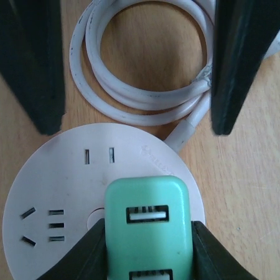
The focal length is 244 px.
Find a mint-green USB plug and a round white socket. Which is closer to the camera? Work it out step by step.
Mint-green USB plug: pixel (147, 199), depth ≈ 7.3 cm
Round white socket: pixel (58, 187), depth ≈ 11.8 cm
Compare the depths: 7.3 < 11.8
Answer: mint-green USB plug
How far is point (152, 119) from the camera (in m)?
0.15
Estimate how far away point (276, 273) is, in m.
0.14
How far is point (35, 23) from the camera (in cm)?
8.3
